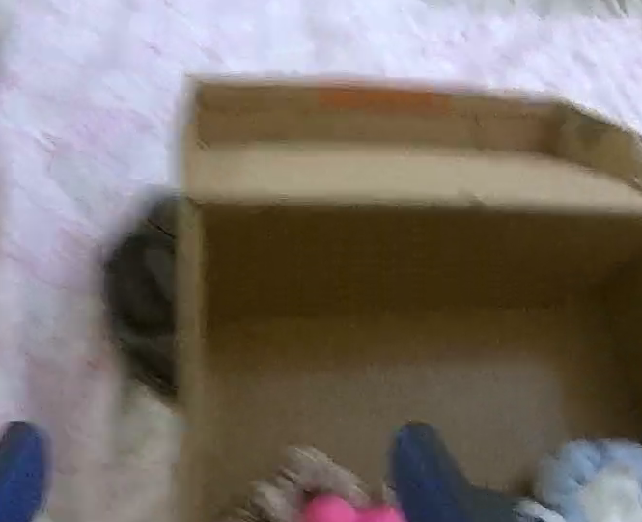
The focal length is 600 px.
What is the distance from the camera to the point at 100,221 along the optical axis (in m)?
0.420

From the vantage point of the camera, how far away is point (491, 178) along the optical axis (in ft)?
1.023

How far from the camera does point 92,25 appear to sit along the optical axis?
0.559 metres

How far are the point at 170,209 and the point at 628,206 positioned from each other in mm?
258

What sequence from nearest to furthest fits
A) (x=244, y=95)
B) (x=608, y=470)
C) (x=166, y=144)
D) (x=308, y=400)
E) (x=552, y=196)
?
1. (x=608, y=470)
2. (x=552, y=196)
3. (x=308, y=400)
4. (x=244, y=95)
5. (x=166, y=144)

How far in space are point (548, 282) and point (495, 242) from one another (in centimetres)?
6.7

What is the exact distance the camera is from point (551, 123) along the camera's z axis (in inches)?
17.45

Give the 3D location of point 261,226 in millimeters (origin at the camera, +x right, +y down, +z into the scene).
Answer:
(-26, -15, 258)

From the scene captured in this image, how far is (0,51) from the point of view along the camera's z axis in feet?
1.498

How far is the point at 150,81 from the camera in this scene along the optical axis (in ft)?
1.767

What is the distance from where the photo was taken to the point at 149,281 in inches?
13.27

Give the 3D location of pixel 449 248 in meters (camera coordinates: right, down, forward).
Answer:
(0.064, -0.006, 0.292)

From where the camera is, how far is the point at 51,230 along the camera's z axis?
0.388 metres

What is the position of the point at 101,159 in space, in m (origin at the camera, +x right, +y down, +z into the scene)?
(-0.177, -0.084, 0.456)

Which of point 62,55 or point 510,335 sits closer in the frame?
point 510,335

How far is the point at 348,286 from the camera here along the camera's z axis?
31.4 centimetres

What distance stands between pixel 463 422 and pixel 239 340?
132 mm

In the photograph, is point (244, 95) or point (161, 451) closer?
point (161, 451)

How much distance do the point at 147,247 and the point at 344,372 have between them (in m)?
0.135

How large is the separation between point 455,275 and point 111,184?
27.8 cm

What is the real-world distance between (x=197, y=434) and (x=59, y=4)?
1.750 ft

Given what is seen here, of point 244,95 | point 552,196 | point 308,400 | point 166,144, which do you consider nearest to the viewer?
point 552,196

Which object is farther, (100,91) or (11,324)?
(100,91)
